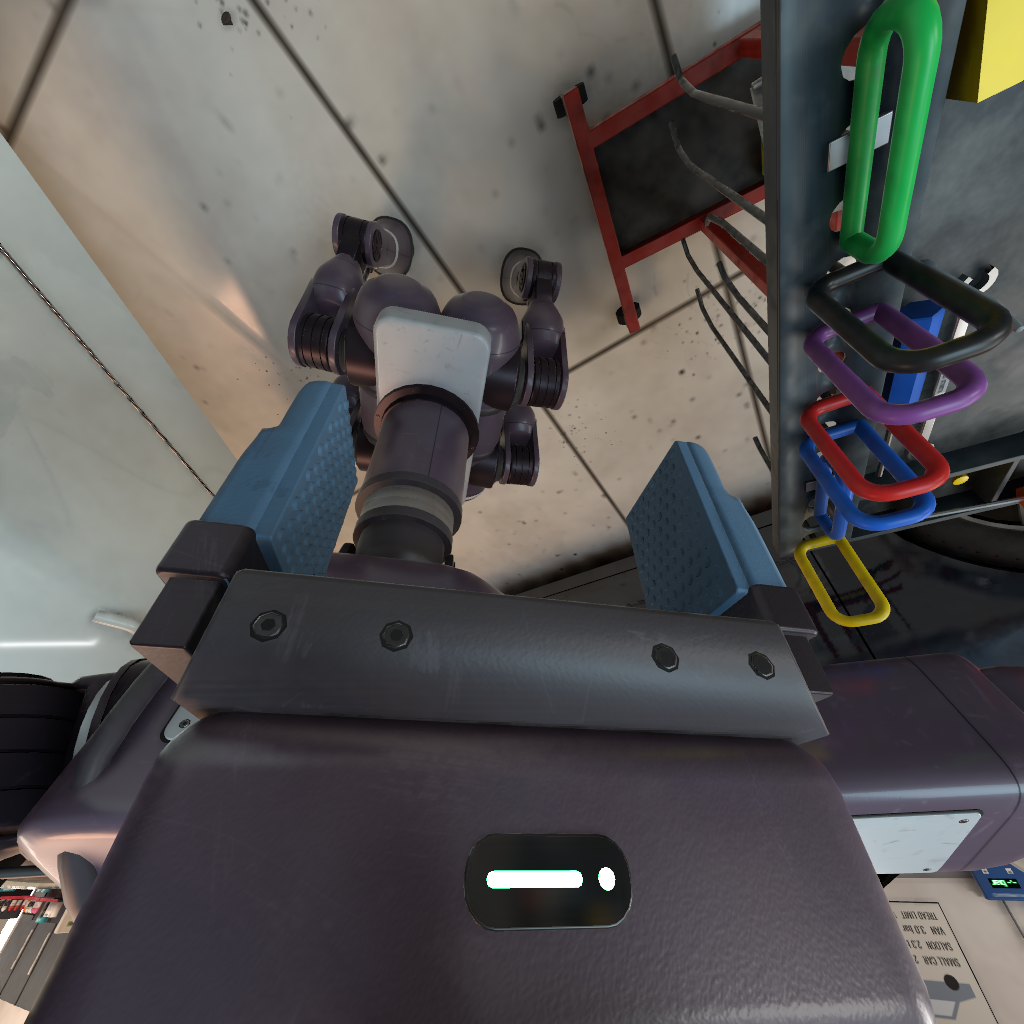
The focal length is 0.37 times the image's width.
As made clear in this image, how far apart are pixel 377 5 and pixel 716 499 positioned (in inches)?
47.33

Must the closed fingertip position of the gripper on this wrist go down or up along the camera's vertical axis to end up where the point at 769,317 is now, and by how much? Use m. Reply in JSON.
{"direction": "up", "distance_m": 0.148}

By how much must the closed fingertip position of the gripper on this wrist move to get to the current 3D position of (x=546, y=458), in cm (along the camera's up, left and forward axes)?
(19.7, -13.9, 150.0)

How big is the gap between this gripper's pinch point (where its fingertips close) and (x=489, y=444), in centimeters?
76.4

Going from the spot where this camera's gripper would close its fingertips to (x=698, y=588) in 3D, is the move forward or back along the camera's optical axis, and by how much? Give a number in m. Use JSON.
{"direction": "back", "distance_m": 0.028}

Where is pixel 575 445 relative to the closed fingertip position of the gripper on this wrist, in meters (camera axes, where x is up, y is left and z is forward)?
(0.241, -0.246, 1.450)

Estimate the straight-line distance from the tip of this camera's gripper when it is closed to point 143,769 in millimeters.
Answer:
296

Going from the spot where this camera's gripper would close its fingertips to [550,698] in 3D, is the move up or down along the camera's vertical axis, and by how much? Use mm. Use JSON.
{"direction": "down", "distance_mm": 43}

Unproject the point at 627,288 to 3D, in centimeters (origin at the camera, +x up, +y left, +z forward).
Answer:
(57.2, -29.6, 104.9)

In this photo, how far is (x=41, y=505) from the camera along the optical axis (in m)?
0.73

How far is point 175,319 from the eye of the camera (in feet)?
3.99

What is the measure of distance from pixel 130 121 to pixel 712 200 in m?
1.29

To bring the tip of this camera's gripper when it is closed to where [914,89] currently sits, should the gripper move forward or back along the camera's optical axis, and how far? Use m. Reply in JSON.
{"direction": "forward", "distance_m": 0.063}

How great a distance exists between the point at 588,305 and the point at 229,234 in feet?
3.16

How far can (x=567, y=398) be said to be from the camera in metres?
1.42

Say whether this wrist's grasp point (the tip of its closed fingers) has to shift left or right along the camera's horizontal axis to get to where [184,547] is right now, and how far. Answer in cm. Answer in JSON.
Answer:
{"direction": "left", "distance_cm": 5.4}

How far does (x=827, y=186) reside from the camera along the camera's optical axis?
0.861ft

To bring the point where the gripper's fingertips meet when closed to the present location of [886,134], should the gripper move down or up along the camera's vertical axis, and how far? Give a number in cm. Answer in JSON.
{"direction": "up", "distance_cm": 20.6}

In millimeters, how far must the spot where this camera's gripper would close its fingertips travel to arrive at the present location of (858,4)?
308

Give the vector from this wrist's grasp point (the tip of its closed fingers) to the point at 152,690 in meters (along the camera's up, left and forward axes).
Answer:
(-0.135, 0.239, 0.144)
